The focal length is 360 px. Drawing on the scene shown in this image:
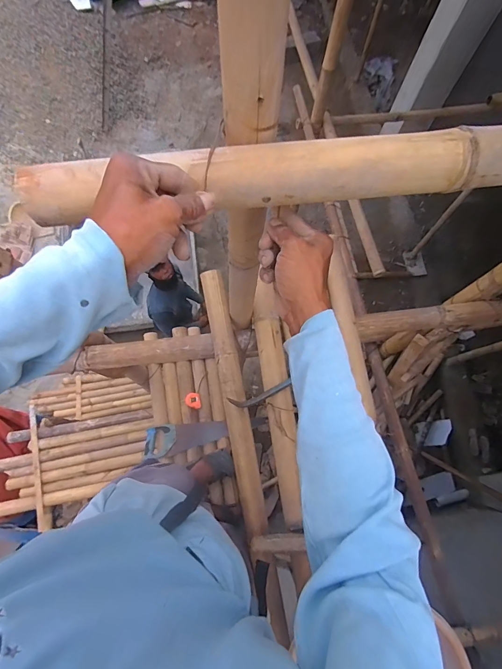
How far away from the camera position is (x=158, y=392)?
1523 millimetres

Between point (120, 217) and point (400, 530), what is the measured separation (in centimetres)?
34.6

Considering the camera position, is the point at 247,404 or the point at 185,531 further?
the point at 247,404

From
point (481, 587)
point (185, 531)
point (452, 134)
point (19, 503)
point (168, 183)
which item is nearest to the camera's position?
point (168, 183)

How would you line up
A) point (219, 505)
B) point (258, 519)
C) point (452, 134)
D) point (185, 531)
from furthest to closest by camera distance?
point (219, 505), point (258, 519), point (185, 531), point (452, 134)

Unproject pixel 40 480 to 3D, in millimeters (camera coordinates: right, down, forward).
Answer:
(-1241, 858, 2096)

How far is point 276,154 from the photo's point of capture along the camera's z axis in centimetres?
33.8

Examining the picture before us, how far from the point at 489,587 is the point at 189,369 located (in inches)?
65.01

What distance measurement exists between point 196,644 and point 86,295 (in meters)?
0.26

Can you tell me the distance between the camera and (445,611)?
135.3cm

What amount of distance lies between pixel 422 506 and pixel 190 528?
1381mm

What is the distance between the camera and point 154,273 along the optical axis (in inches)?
87.93

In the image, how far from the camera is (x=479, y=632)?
4.343 feet

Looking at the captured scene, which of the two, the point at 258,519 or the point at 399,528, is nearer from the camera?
the point at 399,528

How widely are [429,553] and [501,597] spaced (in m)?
0.40

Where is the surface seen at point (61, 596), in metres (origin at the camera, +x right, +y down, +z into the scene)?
(-0.128, 0.178, 0.241)

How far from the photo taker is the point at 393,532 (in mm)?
312

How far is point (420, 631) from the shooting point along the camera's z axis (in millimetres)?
272

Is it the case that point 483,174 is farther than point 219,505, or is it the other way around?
point 219,505

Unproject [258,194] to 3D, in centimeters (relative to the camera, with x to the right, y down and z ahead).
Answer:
(0.8, -13.9, 35.4)

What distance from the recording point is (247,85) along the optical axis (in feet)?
1.01

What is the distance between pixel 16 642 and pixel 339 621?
224mm

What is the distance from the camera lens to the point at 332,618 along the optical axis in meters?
0.29
